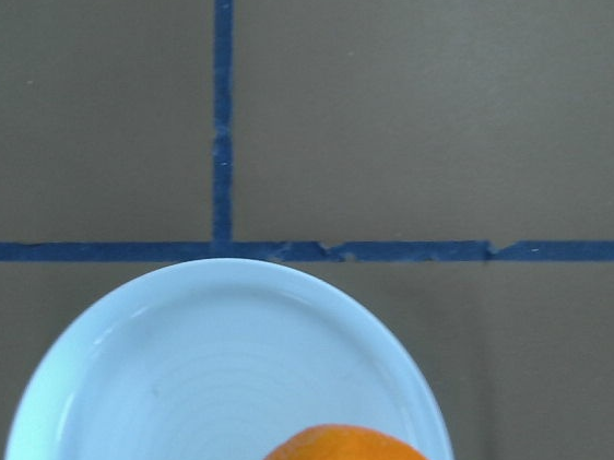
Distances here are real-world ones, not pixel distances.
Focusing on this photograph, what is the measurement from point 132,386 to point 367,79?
0.615ft

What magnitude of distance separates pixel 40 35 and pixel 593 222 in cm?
29.8

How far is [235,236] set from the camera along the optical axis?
247mm

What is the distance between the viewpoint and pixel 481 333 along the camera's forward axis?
234 millimetres

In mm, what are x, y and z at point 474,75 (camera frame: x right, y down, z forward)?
(84, -77, 255)

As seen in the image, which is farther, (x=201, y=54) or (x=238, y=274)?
(x=201, y=54)

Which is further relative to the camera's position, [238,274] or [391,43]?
[391,43]

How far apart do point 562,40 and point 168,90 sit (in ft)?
0.66

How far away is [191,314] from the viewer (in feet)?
0.77

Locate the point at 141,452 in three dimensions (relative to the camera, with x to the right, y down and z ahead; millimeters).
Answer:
(-76, 102, 230)

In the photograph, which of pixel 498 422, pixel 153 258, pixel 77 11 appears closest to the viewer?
pixel 498 422

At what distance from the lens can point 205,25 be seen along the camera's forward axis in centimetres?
26.7

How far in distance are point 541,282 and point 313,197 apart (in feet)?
0.38

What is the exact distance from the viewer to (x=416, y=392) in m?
0.22

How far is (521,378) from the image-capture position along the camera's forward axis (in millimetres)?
230

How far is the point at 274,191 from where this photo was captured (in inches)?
9.84

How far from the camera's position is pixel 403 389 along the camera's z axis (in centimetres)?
22.0

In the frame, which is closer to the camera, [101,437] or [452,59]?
[101,437]

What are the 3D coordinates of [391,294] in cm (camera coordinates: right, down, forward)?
(4.0, 3.0, 23.8)

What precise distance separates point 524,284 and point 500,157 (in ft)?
0.20

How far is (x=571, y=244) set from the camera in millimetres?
238

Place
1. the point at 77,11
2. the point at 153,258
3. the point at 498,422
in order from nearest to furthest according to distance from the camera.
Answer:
the point at 498,422, the point at 153,258, the point at 77,11

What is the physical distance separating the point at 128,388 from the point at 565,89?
10.05 inches
